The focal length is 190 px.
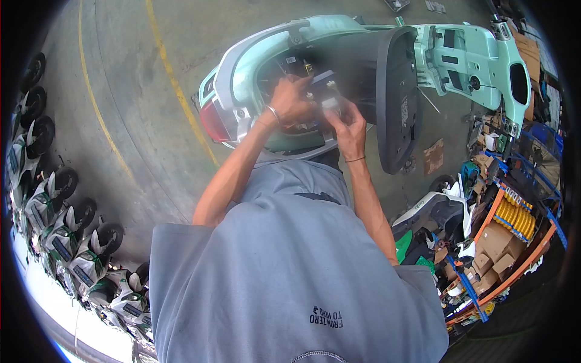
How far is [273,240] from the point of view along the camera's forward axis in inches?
8.52

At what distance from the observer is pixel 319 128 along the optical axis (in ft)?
1.750

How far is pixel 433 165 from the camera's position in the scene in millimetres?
1774

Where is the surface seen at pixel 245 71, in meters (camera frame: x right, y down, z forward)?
(-0.123, -0.294, 0.434)

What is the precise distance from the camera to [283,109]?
353 millimetres

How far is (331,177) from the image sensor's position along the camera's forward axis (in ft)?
1.515

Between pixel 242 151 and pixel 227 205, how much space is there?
0.340ft

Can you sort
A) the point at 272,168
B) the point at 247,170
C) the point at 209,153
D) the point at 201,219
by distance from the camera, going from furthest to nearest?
the point at 209,153 → the point at 272,168 → the point at 247,170 → the point at 201,219

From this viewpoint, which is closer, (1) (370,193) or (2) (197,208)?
(2) (197,208)

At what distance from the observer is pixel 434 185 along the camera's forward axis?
180.8cm

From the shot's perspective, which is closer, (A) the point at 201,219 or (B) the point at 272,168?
(A) the point at 201,219

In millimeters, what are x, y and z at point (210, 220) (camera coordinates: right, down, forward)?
(-146, 73, 310)

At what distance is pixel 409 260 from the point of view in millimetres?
1188

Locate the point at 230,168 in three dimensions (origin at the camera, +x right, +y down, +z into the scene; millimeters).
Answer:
(-112, -22, 331)

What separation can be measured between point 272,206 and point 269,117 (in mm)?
184

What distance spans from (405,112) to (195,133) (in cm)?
128.2

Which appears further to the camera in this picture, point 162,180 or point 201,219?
point 162,180

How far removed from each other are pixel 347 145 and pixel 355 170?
5.6cm

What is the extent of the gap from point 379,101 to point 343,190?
0.299m

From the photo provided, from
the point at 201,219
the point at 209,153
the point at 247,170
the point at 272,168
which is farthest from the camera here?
the point at 209,153

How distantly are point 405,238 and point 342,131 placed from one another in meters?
1.480

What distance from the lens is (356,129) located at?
35.9 cm

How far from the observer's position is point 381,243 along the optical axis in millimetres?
361
